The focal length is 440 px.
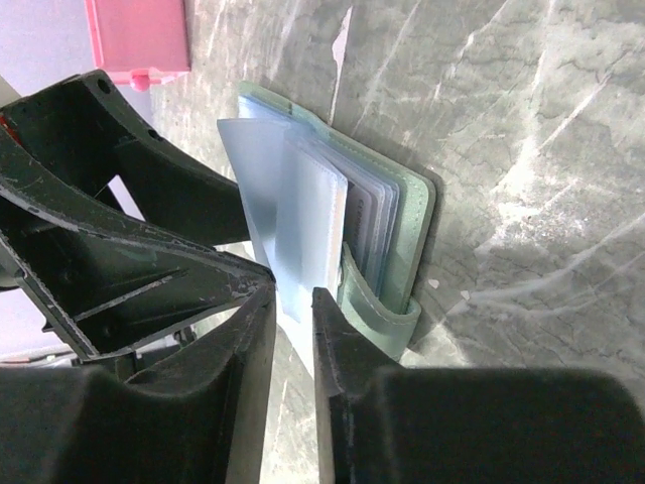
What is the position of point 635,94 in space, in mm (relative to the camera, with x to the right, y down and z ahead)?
(58, -28, 83)

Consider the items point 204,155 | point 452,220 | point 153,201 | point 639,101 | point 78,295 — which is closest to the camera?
point 639,101

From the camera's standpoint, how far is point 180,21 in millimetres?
375

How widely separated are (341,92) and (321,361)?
0.121m

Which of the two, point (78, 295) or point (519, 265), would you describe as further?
point (78, 295)

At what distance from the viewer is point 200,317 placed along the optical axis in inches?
7.27

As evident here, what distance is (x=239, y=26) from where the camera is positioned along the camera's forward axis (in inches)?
10.26

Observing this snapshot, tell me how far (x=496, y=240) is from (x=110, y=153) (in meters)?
0.181

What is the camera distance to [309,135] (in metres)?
0.193

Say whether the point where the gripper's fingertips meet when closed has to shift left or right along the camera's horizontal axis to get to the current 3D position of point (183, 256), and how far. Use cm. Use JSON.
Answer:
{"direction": "left", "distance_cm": 4.4}

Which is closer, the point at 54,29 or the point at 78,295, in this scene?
the point at 78,295

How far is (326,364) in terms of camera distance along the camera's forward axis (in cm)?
8.1

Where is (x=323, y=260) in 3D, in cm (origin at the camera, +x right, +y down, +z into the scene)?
(0.0, 0.7, 16.5)

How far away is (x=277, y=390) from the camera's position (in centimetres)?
30.1

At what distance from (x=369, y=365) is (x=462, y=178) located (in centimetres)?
6.7

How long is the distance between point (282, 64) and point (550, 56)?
146mm

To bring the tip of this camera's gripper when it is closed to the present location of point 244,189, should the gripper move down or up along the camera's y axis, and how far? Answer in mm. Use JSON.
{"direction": "up", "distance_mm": 42}

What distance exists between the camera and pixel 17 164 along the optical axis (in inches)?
5.78

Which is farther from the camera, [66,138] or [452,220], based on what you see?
[66,138]

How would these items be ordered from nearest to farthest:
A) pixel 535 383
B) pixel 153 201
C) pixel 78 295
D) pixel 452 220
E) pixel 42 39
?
1. pixel 535 383
2. pixel 452 220
3. pixel 78 295
4. pixel 153 201
5. pixel 42 39

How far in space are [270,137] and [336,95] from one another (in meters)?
0.037

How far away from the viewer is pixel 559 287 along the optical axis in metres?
0.102

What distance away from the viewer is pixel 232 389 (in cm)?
6.9

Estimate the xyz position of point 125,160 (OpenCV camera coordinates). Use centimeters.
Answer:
(-9.7, -4.0, 21.0)

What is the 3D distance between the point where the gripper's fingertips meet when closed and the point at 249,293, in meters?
0.036

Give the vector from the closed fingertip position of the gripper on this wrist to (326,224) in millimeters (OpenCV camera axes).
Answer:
(12, -24, 12)
